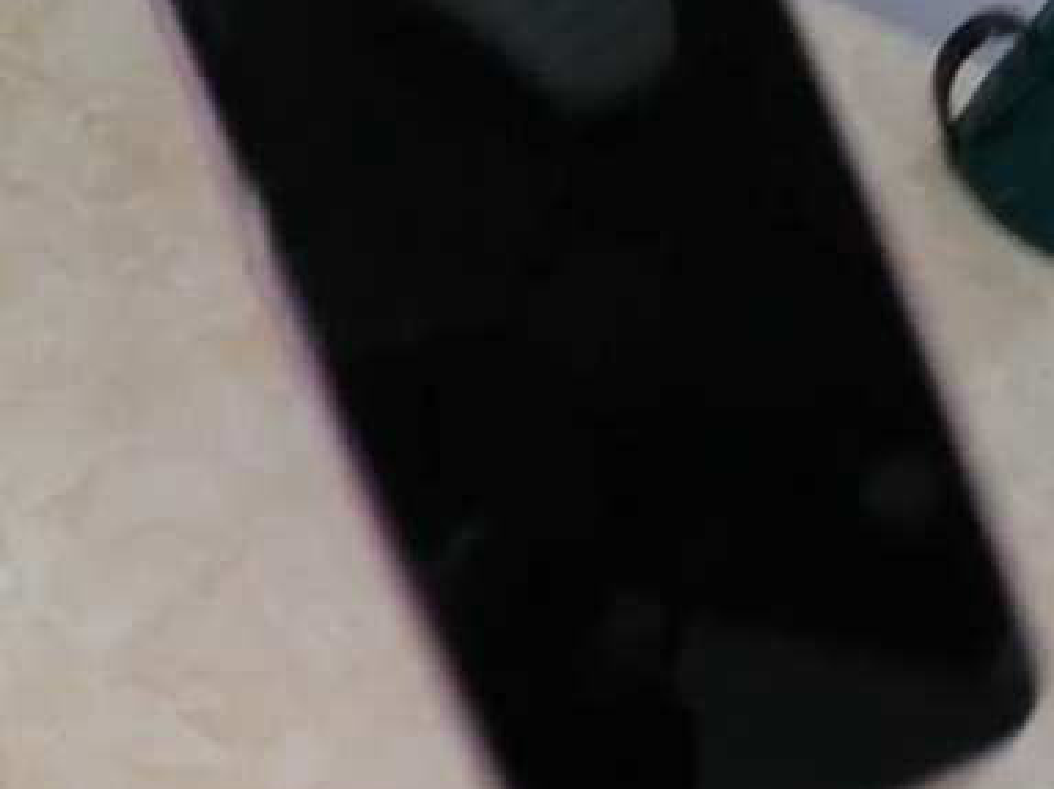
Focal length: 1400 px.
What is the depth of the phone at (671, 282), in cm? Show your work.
Real size ≈ 6.7 cm
Edge pixels: (342, 423), (861, 202)
Size in the image = √((861 - 342)² + (423 - 202)²) = 564 px
Distance = focal length × real size / size in the image = 1400 × 6.7 / 564 = 16.6 cm
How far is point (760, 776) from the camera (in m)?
0.165
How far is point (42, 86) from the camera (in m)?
0.374
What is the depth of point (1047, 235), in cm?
54.3
